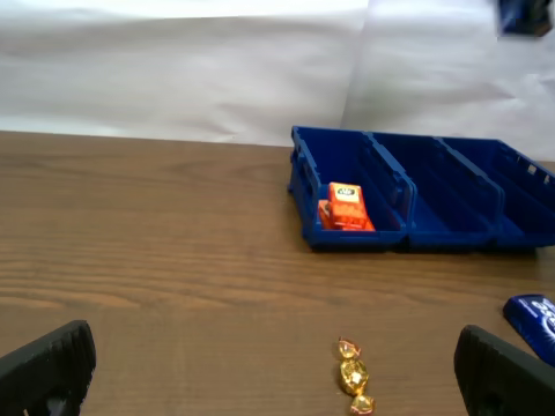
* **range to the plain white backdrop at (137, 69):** 53.8 cm.
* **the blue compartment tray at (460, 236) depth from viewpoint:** 39.8 cm.
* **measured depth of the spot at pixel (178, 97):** 56.5 cm.
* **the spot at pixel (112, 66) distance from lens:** 53.1 cm.
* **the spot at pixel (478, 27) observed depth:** 55.8 cm.
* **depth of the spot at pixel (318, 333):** 30.8 cm.
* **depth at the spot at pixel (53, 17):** 49.0 cm.
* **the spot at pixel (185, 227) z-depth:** 40.9 cm.
